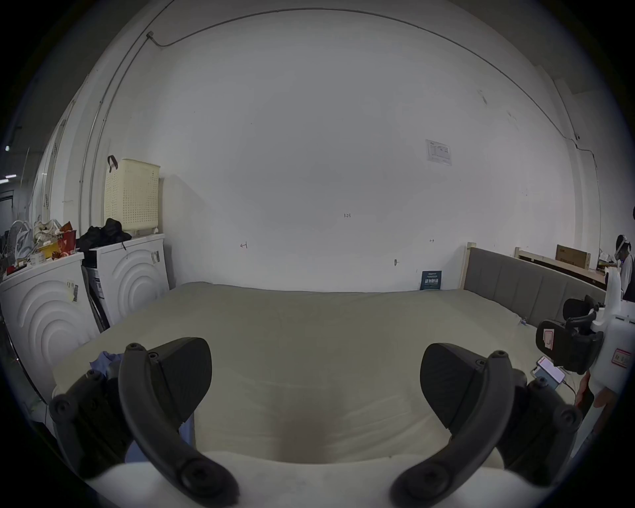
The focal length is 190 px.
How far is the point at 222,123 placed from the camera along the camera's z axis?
964 mm

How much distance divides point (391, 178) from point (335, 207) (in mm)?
408

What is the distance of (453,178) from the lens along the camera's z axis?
104.4 cm

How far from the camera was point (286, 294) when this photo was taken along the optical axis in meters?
1.068

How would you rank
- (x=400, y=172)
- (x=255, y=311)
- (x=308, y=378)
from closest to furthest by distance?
(x=308, y=378) < (x=255, y=311) < (x=400, y=172)

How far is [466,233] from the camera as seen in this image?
1.116 meters

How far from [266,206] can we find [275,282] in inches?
18.73

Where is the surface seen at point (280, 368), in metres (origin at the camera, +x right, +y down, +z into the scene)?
(-0.111, 0.334, 0.481)

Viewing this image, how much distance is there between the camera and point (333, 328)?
0.713m

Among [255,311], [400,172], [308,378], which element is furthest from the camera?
[400,172]

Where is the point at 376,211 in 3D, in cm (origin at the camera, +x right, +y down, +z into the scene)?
(35.8, -26.3, 109.2)

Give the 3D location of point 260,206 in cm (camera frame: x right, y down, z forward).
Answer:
(-35.2, -29.3, 108.2)

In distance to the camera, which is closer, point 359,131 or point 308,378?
point 308,378

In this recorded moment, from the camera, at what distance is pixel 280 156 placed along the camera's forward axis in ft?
3.360

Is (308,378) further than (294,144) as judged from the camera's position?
No

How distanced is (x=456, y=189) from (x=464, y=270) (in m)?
0.594

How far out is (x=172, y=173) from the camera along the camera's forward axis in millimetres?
1019

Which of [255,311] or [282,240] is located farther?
[282,240]

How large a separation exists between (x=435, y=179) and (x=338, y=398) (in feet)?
4.349

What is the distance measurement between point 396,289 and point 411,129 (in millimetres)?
1106

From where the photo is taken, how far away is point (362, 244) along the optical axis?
1129mm

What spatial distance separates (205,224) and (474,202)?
1.952 meters

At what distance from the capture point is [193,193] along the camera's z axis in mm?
1056
